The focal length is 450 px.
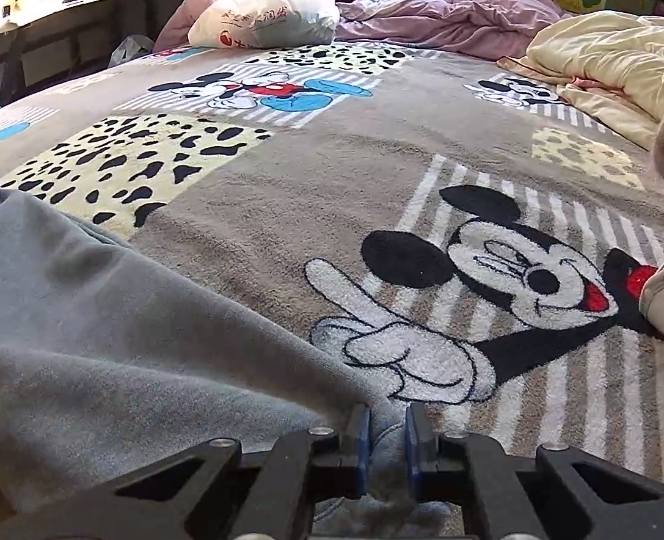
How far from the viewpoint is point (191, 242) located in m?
0.312

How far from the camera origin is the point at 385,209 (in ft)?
1.145

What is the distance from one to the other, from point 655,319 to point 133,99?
75.2 centimetres

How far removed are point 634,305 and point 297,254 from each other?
0.232 meters

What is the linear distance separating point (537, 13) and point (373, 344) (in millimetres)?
1116

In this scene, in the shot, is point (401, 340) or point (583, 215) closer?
point (401, 340)

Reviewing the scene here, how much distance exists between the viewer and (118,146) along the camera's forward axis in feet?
1.559

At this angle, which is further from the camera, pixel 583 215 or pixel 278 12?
pixel 278 12

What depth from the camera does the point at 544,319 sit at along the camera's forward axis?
248 millimetres

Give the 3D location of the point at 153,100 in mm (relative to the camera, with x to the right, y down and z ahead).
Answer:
(-280, -263, 635)

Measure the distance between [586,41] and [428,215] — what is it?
68.4 cm

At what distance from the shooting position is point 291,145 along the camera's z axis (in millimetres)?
453

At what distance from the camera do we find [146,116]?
1.844ft

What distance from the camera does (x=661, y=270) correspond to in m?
0.228

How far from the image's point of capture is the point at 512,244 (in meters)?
0.310

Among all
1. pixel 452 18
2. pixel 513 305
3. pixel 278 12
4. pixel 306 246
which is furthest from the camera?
pixel 452 18

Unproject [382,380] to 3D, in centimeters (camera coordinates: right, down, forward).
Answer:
(2.4, 5.4, 21.7)
